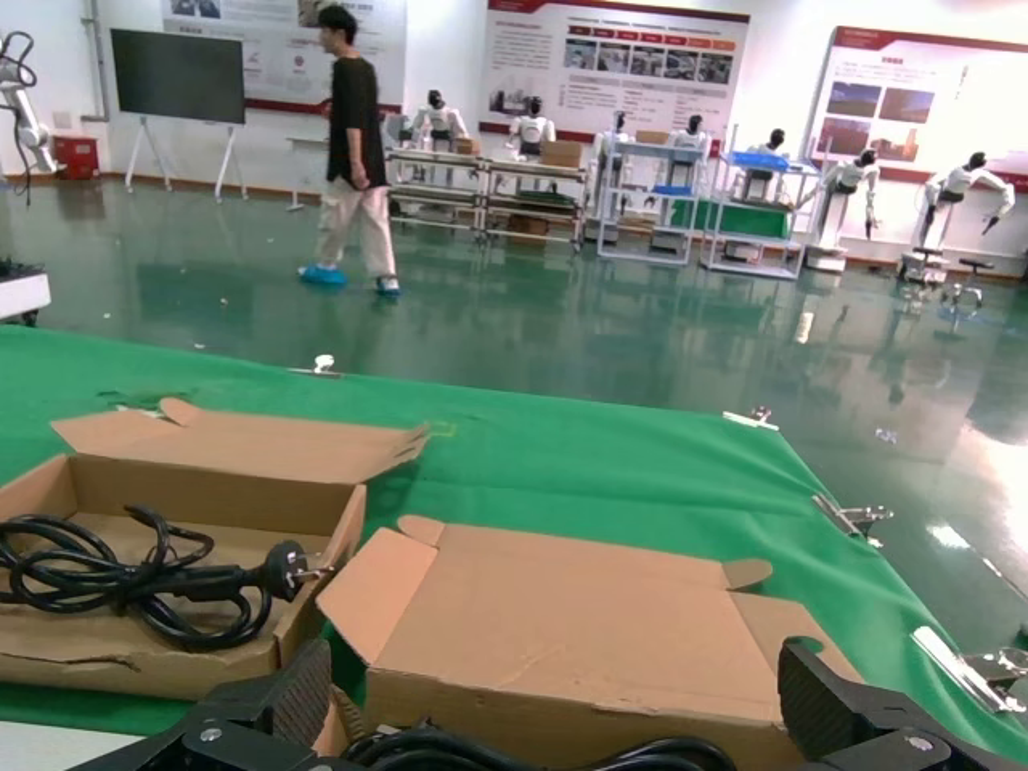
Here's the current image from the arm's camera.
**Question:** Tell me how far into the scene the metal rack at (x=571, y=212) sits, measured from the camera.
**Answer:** That's 613 cm.

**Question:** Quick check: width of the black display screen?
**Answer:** It measures about 74 cm.

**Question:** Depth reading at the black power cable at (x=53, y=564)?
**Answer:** It's about 44 cm away.

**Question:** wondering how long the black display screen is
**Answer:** 123 cm, roughly.

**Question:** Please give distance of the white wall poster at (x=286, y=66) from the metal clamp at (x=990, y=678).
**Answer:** Around 728 cm, point to point.

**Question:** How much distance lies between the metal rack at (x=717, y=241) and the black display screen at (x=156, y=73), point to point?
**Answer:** Approximately 577 cm.

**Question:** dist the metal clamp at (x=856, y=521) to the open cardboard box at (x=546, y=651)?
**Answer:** They're about 44 cm apart.

